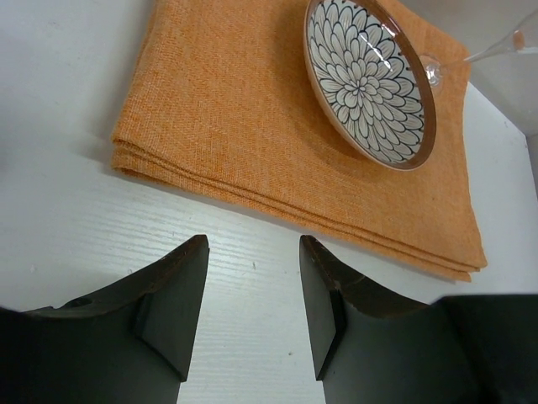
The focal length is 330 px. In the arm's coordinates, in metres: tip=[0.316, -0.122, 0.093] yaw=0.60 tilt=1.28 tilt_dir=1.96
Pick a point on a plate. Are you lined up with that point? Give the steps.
Plate: at (368, 80)
Spot straight below the gripper: (188, 266)
Error right in the picture ~ 0.188 m
Error up in the picture ~ 0.222 m
Picture right, in the arm's axes = (cos(yaw), sin(yaw)) = (cos(0.60), sin(0.60)) = (0.825, 0.565)
Picture up, in the arm's axes = (-sin(yaw), cos(yaw)) = (-0.565, 0.825)
Move = error right * picture right + error up * picture up = 0.188 * (0.825, 0.565) + 0.222 * (-0.565, 0.825) = (0.030, 0.289) m
Target = tip + move = (0.316, -0.122) + (0.030, 0.289) = (0.346, 0.167) m
Distance to move = sqrt(0.030**2 + 0.289**2) = 0.291 m
Lined up (within 0.02 m)? 0.291 >= 0.02, so no
